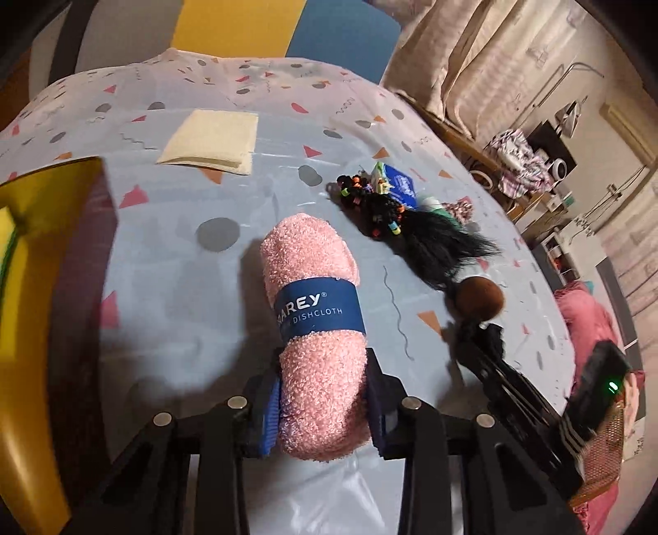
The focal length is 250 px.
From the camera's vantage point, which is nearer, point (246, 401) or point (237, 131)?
point (246, 401)

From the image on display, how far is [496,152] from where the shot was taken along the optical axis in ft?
3.82

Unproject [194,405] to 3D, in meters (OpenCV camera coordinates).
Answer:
(-0.066, 0.060, 0.107)

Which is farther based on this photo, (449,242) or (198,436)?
(449,242)

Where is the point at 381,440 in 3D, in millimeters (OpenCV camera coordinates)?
(17, 46, 64)

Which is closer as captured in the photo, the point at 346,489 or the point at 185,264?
the point at 346,489

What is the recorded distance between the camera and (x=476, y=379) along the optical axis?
0.646 feet

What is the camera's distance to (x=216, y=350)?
126 millimetres

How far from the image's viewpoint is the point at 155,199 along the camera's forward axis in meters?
0.15

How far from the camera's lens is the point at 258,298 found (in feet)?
0.50

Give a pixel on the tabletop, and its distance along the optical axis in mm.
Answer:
(173, 288), 132 mm

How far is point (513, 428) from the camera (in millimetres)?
110

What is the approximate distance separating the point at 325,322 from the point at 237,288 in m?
0.07

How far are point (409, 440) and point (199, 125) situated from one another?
0.964 ft

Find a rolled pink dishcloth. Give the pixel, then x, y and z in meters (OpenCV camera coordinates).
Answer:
(317, 329), at (-0.003, 0.017, 0.104)

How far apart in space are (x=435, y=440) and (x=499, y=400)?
4.85 inches

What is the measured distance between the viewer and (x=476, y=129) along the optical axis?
981 mm

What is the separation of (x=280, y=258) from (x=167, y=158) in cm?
16.2

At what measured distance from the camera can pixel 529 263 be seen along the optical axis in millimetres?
444
